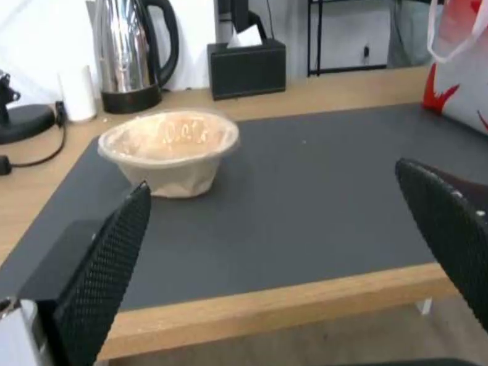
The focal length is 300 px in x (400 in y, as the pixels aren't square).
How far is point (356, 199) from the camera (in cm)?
41.2
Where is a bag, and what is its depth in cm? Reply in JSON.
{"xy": [484, 80], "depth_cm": 49.1}
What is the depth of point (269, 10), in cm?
284.4
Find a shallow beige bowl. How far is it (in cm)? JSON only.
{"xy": [173, 148], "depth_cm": 47.7}
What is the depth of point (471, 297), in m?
0.087
